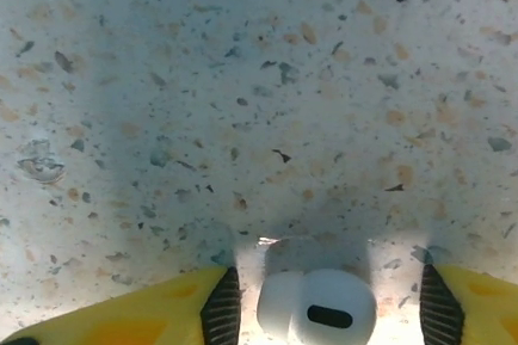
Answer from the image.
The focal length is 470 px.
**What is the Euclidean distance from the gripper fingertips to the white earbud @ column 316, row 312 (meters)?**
~0.011 metres

